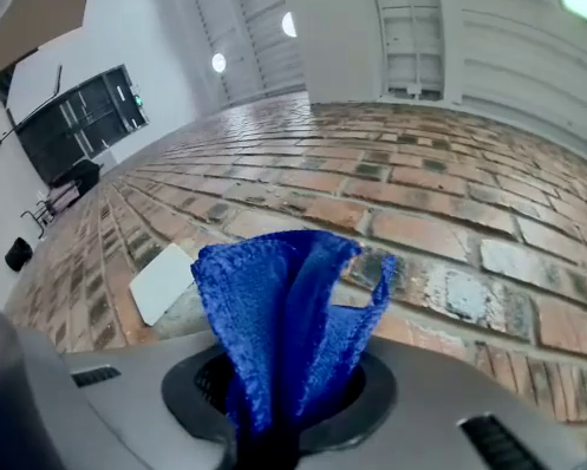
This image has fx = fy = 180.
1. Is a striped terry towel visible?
No.
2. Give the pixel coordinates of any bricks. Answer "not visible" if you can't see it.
(434, 236)
